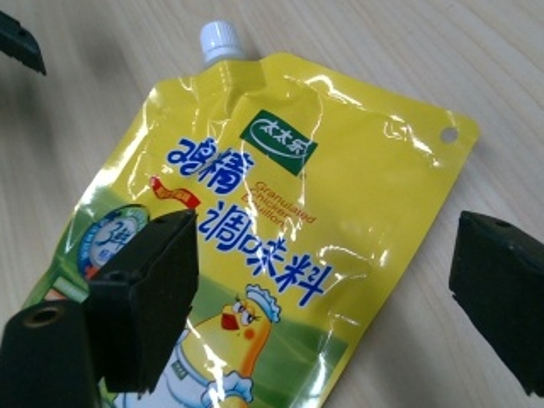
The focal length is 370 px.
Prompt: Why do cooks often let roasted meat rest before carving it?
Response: Resting helps the meat hold on to its juices when it is cut.

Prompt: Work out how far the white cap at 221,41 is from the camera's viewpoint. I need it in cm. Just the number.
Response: 18.4

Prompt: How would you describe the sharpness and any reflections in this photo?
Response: The photo is a little soft, with bright glare reflecting off the shiny package.

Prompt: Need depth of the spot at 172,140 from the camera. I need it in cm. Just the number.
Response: 18.9

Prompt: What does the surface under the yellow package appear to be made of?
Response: It appears to be made of pale wood or a wood-look laminate.

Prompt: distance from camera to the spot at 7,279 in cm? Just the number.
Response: 21.0

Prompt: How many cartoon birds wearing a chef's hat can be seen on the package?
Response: Just one.

